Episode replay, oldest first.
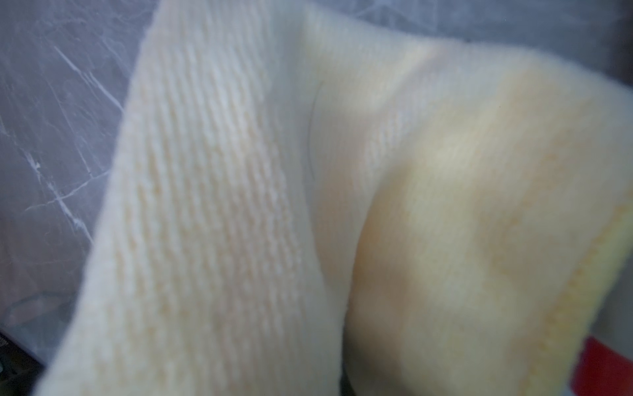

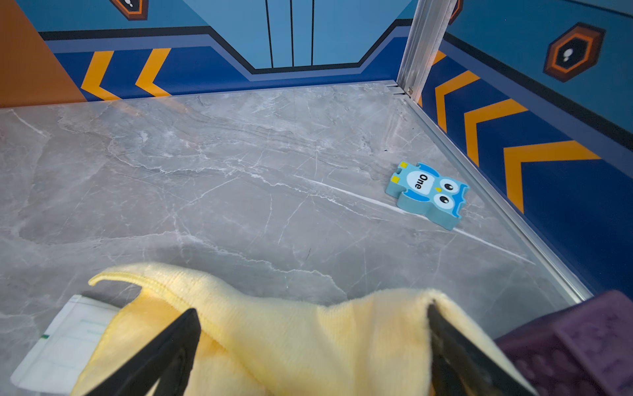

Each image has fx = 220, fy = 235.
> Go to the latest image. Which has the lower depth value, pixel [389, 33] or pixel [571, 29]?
pixel [571, 29]
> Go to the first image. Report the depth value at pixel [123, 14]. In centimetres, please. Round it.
13 cm
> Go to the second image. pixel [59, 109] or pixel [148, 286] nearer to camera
pixel [148, 286]
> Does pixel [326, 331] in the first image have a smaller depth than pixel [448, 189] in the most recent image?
yes
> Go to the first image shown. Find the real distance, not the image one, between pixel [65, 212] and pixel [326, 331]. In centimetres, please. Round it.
24 cm
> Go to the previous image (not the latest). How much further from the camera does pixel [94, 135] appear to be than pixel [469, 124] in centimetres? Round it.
9 cm
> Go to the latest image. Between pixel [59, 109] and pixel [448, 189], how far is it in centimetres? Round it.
54 cm
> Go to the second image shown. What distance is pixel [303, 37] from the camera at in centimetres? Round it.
38 cm
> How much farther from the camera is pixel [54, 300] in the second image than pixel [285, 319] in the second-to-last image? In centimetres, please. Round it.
12 cm
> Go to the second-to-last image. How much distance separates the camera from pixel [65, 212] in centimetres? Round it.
18 cm
